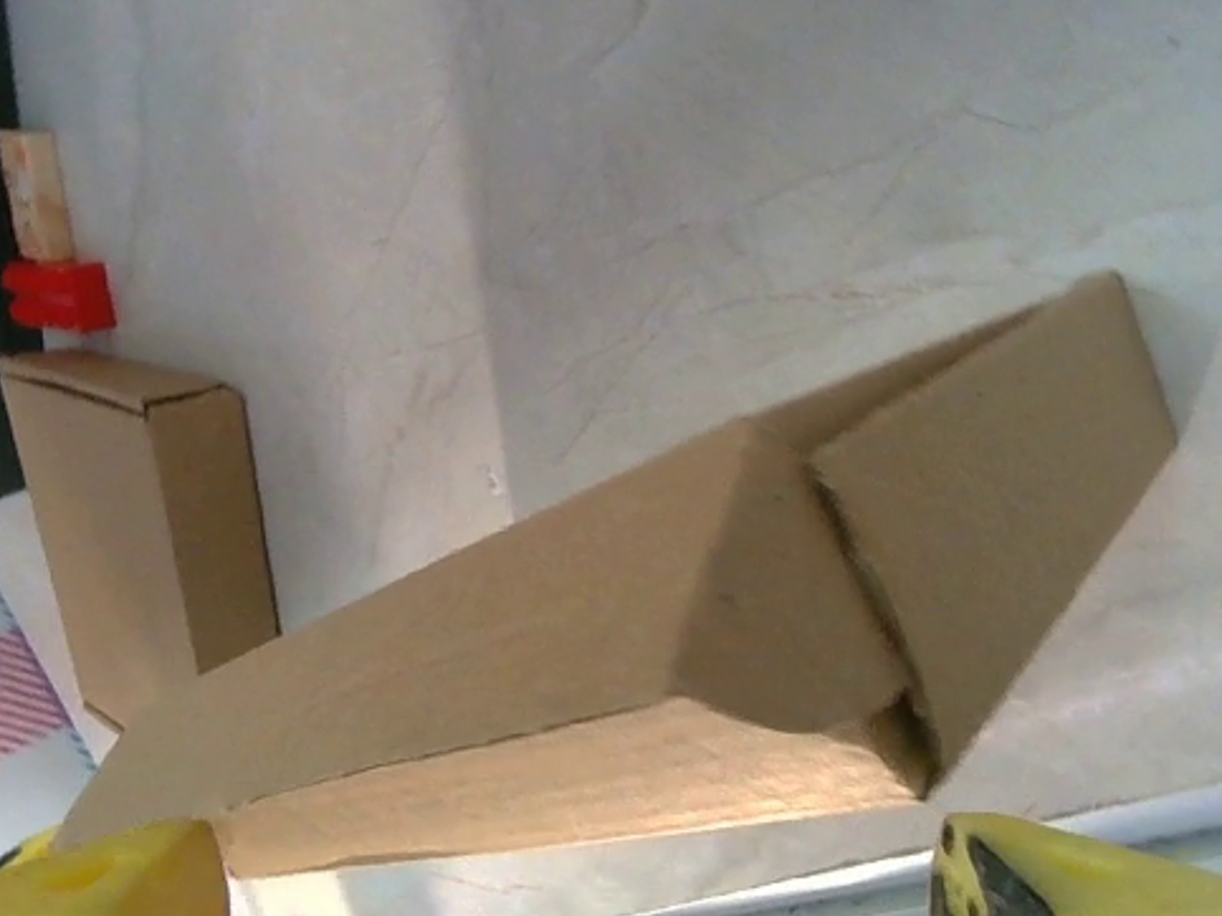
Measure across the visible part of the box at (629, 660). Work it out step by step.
Real size ≈ 4.9 cm
Edges: (566, 502), (697, 829)
Apparent size = √((697 - 566)² + (829 - 502)²) = 352 px
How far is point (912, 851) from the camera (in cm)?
28.6
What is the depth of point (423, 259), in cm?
33.6
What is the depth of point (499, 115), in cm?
29.6
